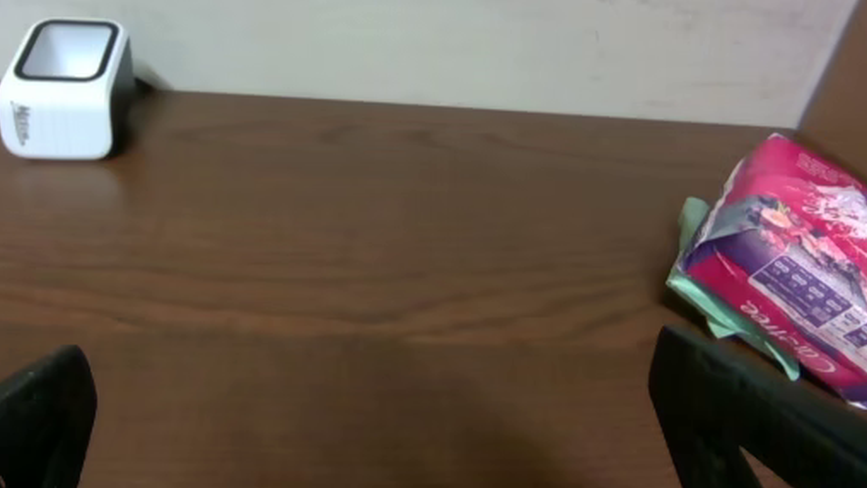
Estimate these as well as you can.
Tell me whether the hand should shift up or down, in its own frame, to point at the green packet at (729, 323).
Down.
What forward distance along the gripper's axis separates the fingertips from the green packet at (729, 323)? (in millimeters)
About 193 mm.
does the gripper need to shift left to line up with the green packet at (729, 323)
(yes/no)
No.
